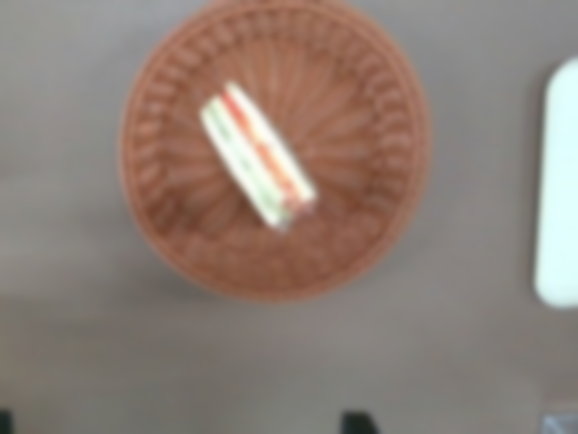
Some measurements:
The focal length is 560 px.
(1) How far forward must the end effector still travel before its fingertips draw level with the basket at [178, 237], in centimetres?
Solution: 40.8
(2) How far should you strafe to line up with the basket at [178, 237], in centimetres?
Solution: left 3.1
